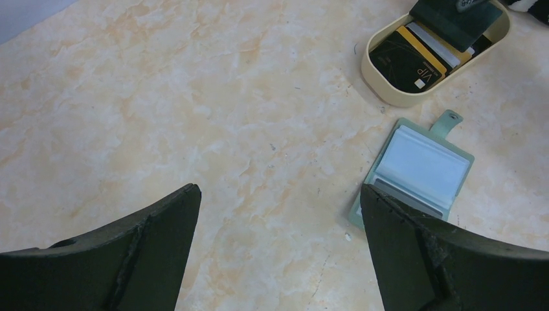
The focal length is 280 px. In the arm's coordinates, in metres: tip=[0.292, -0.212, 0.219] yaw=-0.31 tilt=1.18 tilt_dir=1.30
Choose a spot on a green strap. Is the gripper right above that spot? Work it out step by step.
Green strap: pixel (450, 119)
Where the gripper would land: (294, 222)
Error right in the picture ≈ 0.190 m
Error up in the picture ≈ 0.116 m
Picture right, in the arm's axes = (cos(yaw), sin(yaw)) = (cos(-0.31), sin(-0.31)) = (0.952, -0.305)
Picture up, in the arm's axes = (-sin(yaw), cos(yaw)) = (0.305, 0.952)
Move = error right × picture right + error up × picture up = 0.190 × (0.952, -0.305) + 0.116 × (0.305, 0.952) = (0.216, 0.052) m
Target = tip + move = (0.292, -0.212) + (0.216, 0.052) = (0.508, -0.160) m
Distance to move = √(0.216² + 0.052²) = 0.222 m
Lined up (within 0.02 m)? 0.222 ≥ 0.02, so no
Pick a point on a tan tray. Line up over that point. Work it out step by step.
Tan tray: pixel (401, 98)
Where the gripper would land: (294, 222)
Error right in the picture ≈ 0.134 m
Error up in the picture ≈ 0.145 m
Picture right, in the arm's axes = (cos(yaw), sin(yaw)) = (cos(-0.31), sin(-0.31)) = (0.952, -0.305)
Picture up, in the arm's axes = (-sin(yaw), cos(yaw)) = (0.305, 0.952)
Move = error right × picture right + error up × picture up = 0.134 × (0.952, -0.305) + 0.145 × (0.305, 0.952) = (0.172, 0.097) m
Target = tip + move = (0.292, -0.212) + (0.172, 0.097) = (0.464, -0.115) m
Distance to move = √(0.172² + 0.097²) = 0.197 m
Lined up before moving (within 0.02 m)? 0.197 ≥ 0.02, so no
